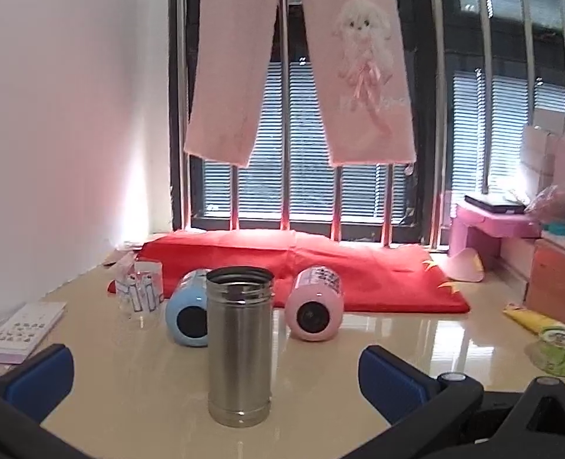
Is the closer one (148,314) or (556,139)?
(148,314)

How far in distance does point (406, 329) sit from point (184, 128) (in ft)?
2.553

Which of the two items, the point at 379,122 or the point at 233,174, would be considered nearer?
the point at 379,122

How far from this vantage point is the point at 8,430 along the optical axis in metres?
0.058

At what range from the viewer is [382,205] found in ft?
3.989

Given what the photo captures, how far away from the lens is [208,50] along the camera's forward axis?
0.996m

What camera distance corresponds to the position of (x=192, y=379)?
0.489m

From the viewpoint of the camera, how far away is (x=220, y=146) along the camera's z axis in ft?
3.323

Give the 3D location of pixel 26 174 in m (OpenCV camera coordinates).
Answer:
(-0.441, -0.101, 0.666)

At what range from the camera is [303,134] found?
1.120m

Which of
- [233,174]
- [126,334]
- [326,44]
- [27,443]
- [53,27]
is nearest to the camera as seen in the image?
[27,443]

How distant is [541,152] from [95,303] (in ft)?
3.263

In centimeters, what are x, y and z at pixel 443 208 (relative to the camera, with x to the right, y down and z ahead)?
(43.3, -5.6, 111.6)

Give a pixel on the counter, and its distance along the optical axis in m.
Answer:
(423, 339), 0.614 m

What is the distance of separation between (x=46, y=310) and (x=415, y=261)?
0.774m

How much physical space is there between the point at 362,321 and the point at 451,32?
32.46 inches

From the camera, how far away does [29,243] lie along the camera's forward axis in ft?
2.246

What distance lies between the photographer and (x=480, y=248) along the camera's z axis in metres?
0.945
